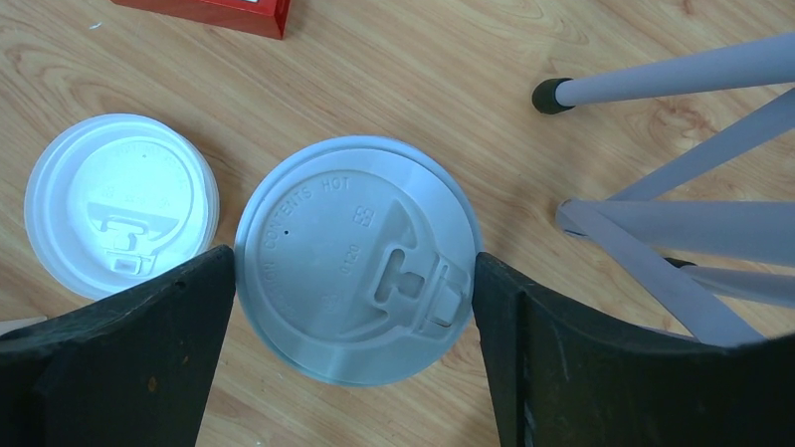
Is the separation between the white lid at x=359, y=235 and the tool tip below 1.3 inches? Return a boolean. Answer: True
